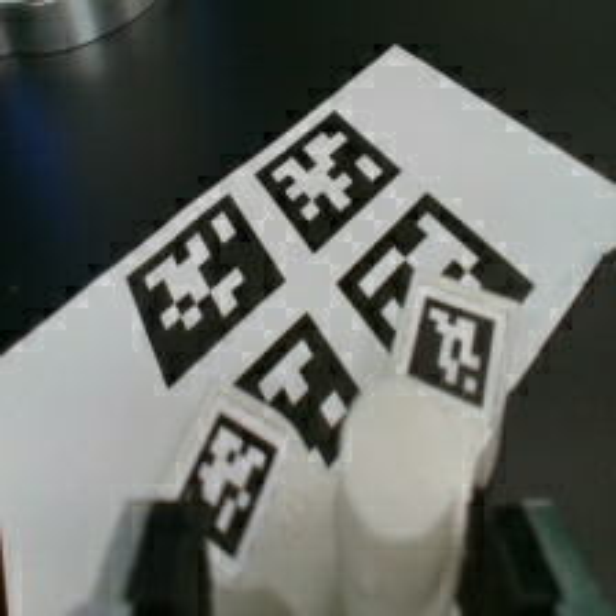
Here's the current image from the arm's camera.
Prompt: Say the depth of the spot at (413, 81).
Response: around 225 mm

Prompt: Estimate the distance from the camera to the spot at (589, 188).
Response: around 167 mm

Prompt: Camera distance of the spot at (292, 130)?
Response: around 218 mm

Prompt: In this image, which is closer: the spot at (292, 262) or the spot at (526, 328)?
Response: the spot at (526, 328)

Prompt: Now find how far the spot at (292, 130) is from the spot at (589, 188).
Response: around 129 mm

Prompt: how far is the spot at (526, 328) from the spot at (292, 262) in real life
Response: around 83 mm

Prompt: Estimate how far the spot at (521, 224) lies from the spot at (34, 320) in the physical scene.
Response: around 191 mm

